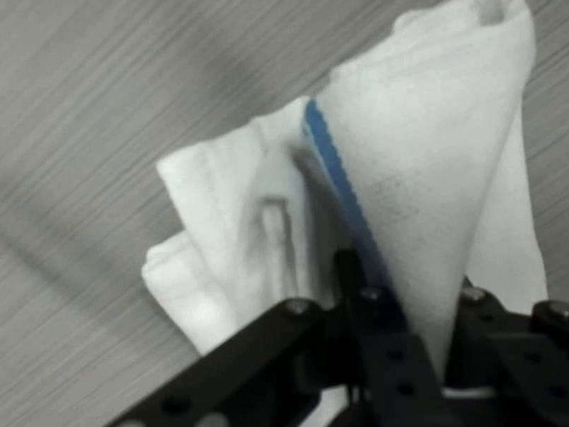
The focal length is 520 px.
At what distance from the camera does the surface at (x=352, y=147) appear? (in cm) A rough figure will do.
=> 13 centimetres
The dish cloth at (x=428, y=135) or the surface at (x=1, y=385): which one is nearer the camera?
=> the dish cloth at (x=428, y=135)
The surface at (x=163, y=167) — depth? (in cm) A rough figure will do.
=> 17 centimetres
